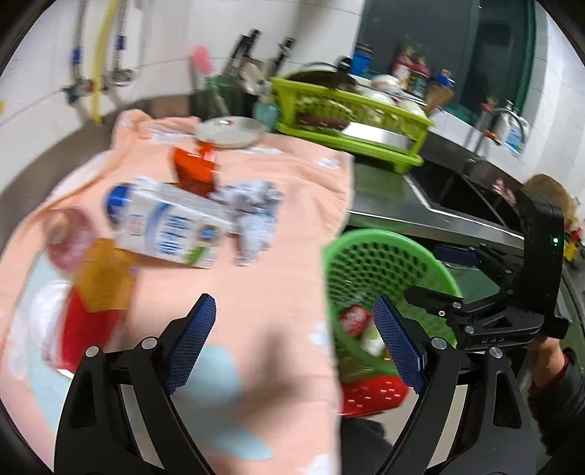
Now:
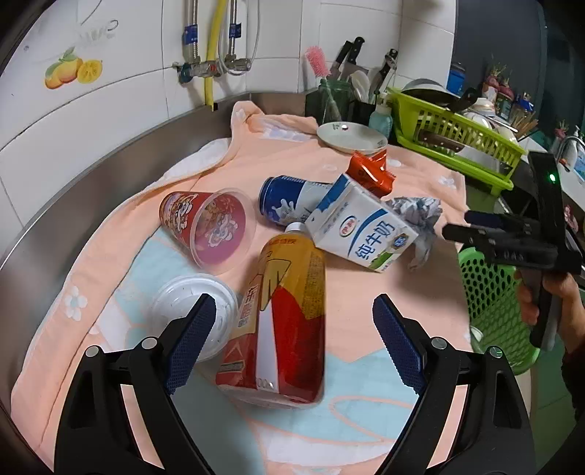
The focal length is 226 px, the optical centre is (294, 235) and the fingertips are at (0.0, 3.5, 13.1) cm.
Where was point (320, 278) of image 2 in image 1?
[113, 276]
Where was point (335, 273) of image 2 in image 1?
[162, 272]
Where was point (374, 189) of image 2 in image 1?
[192, 182]
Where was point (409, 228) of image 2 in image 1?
[215, 218]
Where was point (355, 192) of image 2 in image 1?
[132, 191]
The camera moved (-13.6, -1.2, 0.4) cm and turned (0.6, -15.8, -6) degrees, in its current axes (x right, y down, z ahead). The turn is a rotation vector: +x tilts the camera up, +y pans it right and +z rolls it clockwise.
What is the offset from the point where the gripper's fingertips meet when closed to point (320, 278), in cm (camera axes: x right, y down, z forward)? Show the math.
In image 1: (113, 276)
Lens distortion: too large to triangulate
Estimated depth ≈ 17.9 cm
Right of the camera = (x − centre x) × depth / focal length = (320 − 294) × 17.9 / 226 = 2.1 cm
Down from the camera = (y − centre y) × depth / focal length = (278 − 235) × 17.9 / 226 = 3.4 cm
Offset = (right, down, depth) − fingertips = (2.1, 3.4, 17.9) − (0.0, 3.5, 13.1) = (2.1, -0.1, 4.8) cm
Between the fingers? no
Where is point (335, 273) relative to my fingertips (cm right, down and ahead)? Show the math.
In image 1: (162, 272)
Lens distortion: too large to triangulate
Estimated depth ≈ 25.3 cm
Right of the camera = (x − centre x) × depth / focal length = (335 − 294) × 25.3 / 226 = 4.6 cm
Down from the camera = (y − centre y) × depth / focal length = (273 − 235) × 25.3 / 226 = 4.3 cm
Offset = (right, down, depth) − fingertips = (4.6, 4.3, 25.3) − (0.0, 3.5, 13.1) = (4.6, 0.8, 12.2) cm
Between the fingers? no
